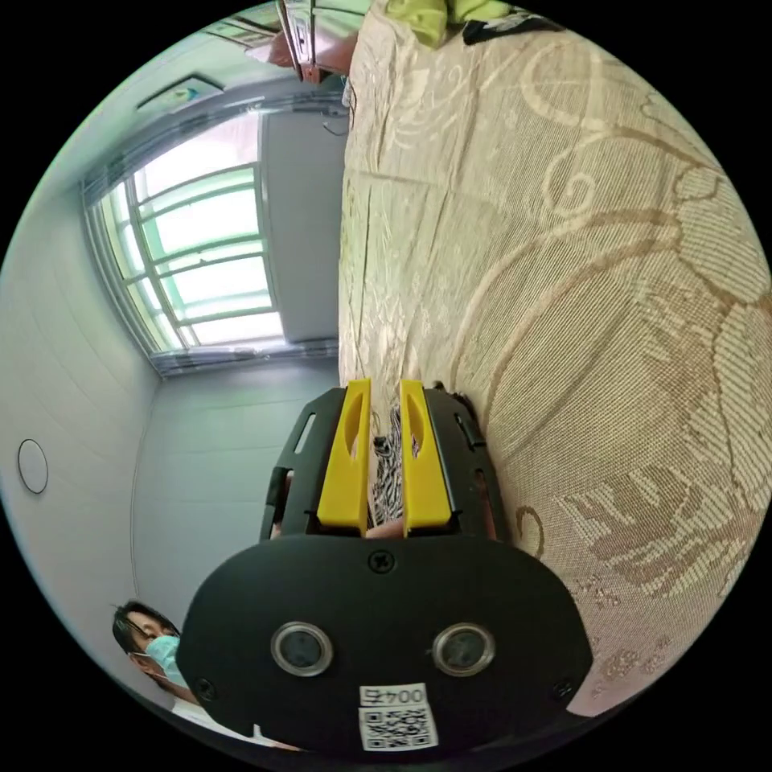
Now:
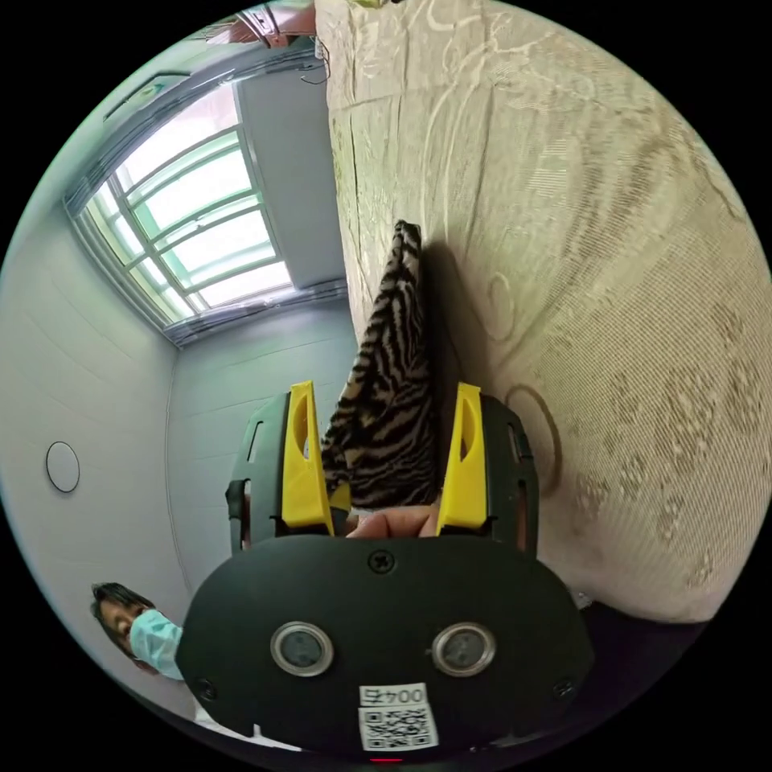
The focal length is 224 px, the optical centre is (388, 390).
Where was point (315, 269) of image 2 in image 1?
[308, 326]
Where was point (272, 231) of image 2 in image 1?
[271, 280]
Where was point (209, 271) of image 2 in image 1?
[204, 307]
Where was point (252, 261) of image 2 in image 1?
[248, 307]
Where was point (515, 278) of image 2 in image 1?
[569, 506]
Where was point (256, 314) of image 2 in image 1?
[245, 360]
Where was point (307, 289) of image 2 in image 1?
[298, 345]
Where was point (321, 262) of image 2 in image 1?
[314, 319]
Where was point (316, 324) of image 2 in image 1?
[302, 381]
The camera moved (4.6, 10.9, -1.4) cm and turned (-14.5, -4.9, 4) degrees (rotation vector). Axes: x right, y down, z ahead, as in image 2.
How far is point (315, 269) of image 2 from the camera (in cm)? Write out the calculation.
Match in image 1: (308, 326)
Lens distortion: too large to triangulate
Depth by eye ≈ 263.7 cm
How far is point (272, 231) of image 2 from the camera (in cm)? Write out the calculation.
Match in image 1: (271, 280)
Lens distortion: too large to triangulate
Depth by eye ≈ 192.9 cm
